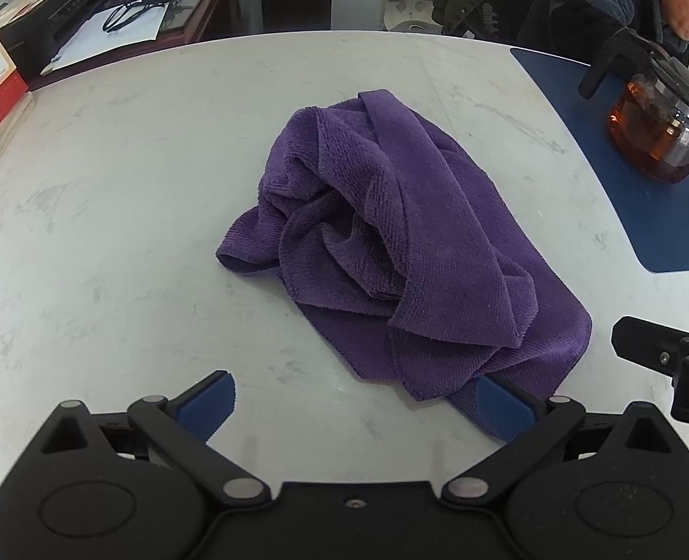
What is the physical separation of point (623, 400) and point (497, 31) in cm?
126.1

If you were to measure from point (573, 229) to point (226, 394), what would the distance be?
0.306m

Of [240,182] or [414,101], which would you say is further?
[414,101]

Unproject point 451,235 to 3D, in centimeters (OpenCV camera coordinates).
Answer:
(6.1, -2.6, 21.1)

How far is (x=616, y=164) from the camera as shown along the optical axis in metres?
0.346

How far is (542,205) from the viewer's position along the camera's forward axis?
0.997 ft

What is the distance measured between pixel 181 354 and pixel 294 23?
5.527ft

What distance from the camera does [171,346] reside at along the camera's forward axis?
233 millimetres

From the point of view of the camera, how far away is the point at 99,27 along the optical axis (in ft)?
1.768

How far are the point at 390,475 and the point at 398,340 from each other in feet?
0.270

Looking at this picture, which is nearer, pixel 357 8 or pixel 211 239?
pixel 211 239

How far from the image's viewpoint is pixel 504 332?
0.200 metres

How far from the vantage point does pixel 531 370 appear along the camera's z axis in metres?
0.230

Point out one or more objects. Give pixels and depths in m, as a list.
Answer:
- pale tabletop (92,202): 0.292 m
- purple towel (399,238): 0.206 m

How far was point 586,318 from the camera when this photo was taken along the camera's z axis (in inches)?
9.74

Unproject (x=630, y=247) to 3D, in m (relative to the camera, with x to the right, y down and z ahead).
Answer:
(0.272, -0.033, 0.288)

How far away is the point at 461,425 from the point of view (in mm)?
214

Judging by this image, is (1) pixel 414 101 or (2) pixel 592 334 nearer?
(2) pixel 592 334
